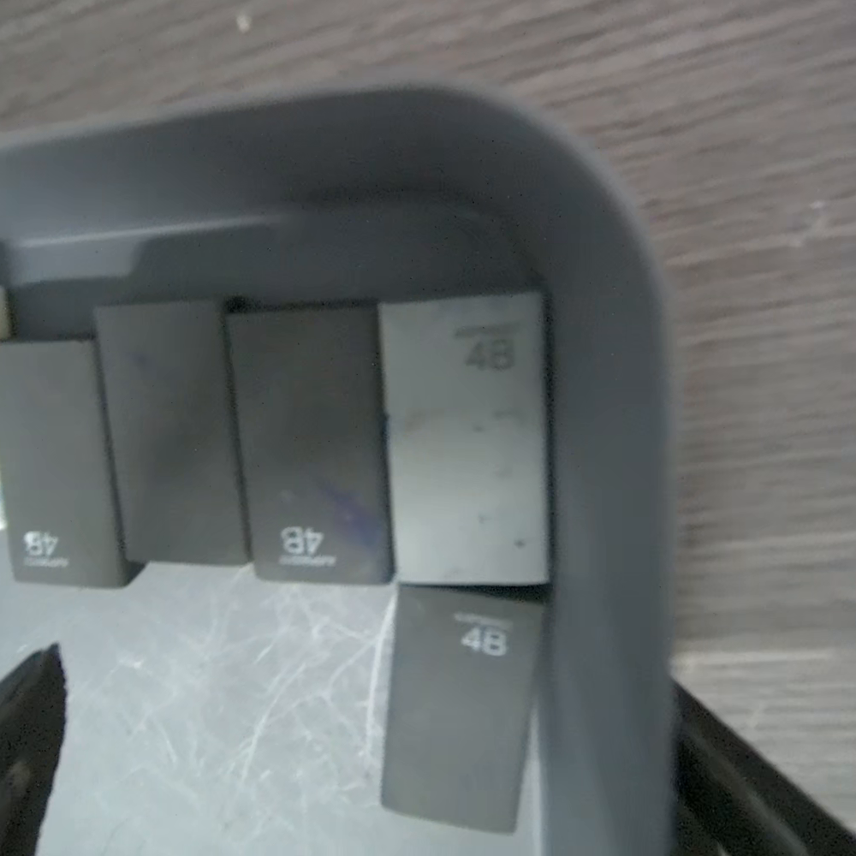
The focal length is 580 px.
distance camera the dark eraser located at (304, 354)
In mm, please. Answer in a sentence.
The camera sees the dark eraser located at (304, 354) at a depth of 97 mm.
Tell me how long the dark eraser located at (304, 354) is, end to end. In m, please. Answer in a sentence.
The overall length of the dark eraser located at (304, 354) works out to 0.05 m.
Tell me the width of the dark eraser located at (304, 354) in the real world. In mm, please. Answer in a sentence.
Side to side, the width of the dark eraser located at (304, 354) is about 26 mm.
